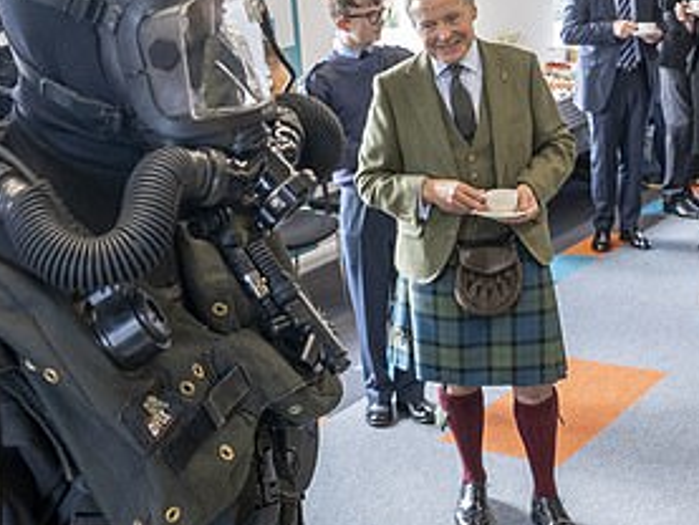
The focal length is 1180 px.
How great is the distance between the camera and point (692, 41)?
247 inches

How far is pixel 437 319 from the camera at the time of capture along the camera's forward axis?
10.6 feet

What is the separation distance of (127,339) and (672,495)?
2.83 metres

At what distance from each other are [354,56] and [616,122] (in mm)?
2453

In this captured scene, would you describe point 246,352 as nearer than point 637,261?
Yes

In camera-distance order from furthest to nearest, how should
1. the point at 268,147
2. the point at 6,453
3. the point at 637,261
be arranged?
the point at 637,261, the point at 268,147, the point at 6,453

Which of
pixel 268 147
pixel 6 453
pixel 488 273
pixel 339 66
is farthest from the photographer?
pixel 339 66

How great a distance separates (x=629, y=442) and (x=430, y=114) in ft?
4.83

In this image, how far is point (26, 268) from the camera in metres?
1.07

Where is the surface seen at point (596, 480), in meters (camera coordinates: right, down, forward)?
(0.79, 0.69, 3.69)

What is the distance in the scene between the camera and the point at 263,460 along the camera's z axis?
125 cm

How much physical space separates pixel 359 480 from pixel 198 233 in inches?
107

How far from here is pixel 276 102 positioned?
53.5 inches

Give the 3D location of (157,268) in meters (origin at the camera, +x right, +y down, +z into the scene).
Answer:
(-0.18, 0.01, 1.16)

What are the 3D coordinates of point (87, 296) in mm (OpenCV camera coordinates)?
(-232, 32, 1072)

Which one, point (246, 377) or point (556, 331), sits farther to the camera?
point (556, 331)

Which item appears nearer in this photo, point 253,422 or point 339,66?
point 253,422

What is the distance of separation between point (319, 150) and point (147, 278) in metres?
0.37

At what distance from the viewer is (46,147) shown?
4.06ft

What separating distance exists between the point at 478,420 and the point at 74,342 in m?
2.44

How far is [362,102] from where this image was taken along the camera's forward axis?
4.15 metres

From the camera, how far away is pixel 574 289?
5.67m

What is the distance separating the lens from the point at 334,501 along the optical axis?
3.72m
